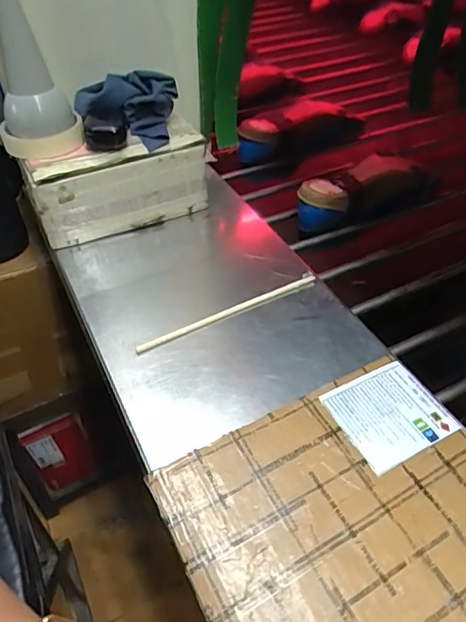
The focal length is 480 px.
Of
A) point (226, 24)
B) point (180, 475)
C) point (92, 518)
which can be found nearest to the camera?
point (180, 475)

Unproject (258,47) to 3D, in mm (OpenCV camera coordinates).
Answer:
(63, -638, 1159)

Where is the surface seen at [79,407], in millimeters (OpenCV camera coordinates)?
(-301, 189, 935)

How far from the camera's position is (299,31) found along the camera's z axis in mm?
1274

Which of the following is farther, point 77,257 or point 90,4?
point 90,4

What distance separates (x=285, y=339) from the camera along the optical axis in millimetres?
445

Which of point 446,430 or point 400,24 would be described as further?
point 400,24

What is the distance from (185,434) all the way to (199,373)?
0.061 metres

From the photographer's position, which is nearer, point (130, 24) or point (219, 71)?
point (219, 71)

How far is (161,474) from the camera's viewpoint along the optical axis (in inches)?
13.66

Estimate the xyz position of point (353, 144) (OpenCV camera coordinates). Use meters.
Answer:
(0.212, -0.292, 0.838)

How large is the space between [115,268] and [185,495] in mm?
327

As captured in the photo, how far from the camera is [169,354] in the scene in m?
0.430

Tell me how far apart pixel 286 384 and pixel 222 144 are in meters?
0.445

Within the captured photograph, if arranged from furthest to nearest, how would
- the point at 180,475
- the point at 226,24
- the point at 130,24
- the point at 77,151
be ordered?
the point at 130,24, the point at 226,24, the point at 77,151, the point at 180,475

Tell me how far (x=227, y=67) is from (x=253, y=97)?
11.37 inches

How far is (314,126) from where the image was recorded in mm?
789

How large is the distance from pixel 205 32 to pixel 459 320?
45.5 centimetres

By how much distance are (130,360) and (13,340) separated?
36.1cm

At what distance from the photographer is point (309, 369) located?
1.377 ft

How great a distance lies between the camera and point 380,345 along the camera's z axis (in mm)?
448

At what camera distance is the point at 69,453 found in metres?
1.023

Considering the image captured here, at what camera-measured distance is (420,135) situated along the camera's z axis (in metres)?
0.868
